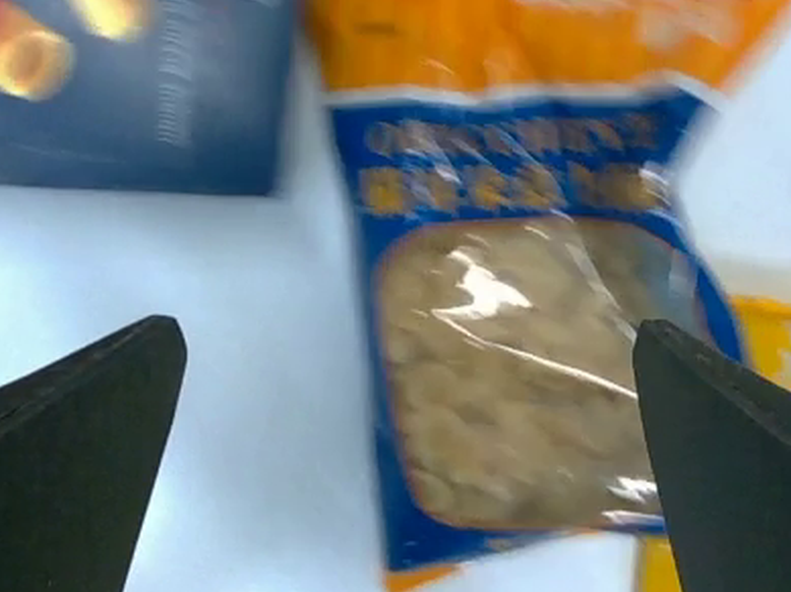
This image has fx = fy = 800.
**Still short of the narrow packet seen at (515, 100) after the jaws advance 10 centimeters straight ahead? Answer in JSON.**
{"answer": true}

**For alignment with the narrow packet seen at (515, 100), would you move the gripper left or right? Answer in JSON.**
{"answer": "right"}

